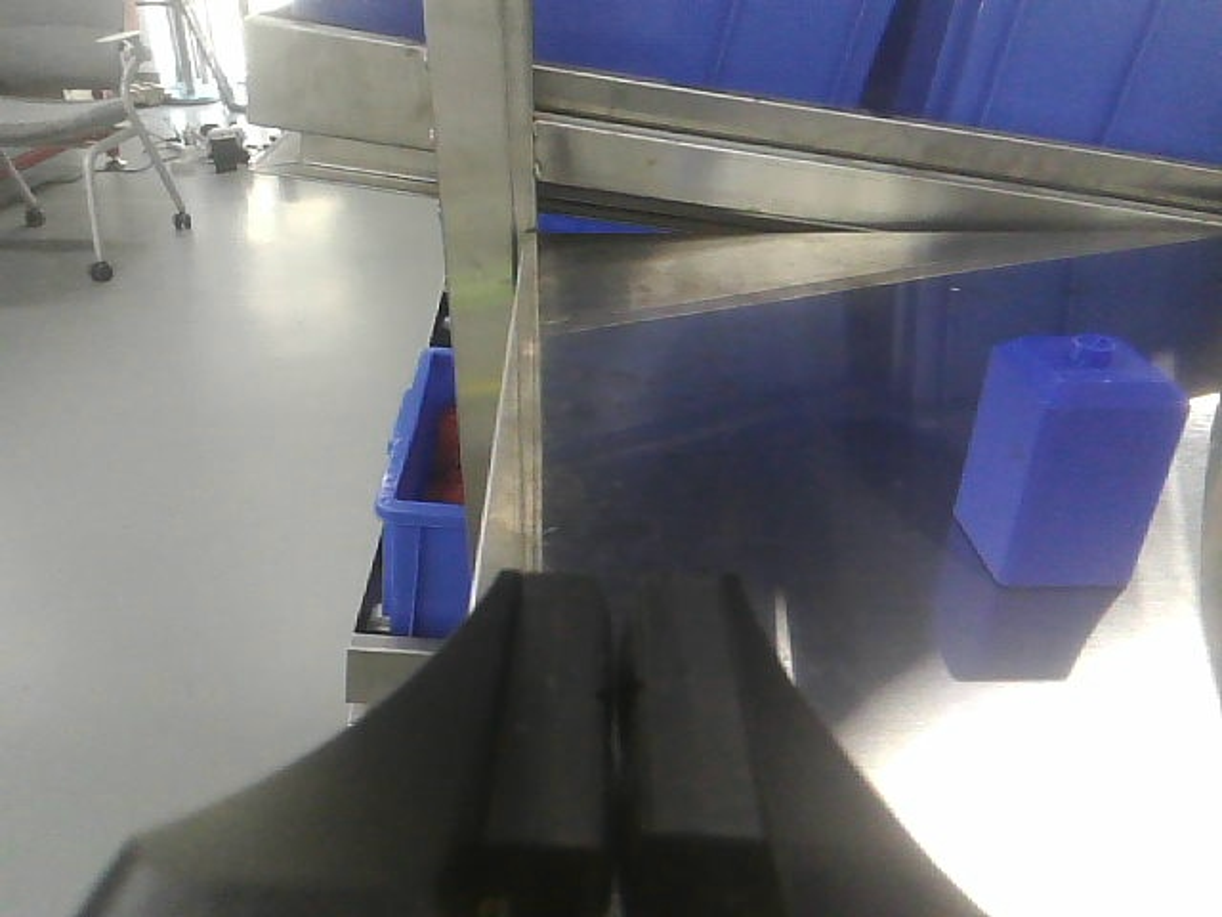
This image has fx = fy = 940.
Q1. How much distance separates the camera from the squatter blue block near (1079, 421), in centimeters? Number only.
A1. 27.1

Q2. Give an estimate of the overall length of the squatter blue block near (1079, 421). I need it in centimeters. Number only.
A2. 7.9

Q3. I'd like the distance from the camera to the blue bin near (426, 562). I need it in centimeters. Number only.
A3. 91.2

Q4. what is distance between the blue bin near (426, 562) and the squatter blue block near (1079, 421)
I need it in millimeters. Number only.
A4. 720

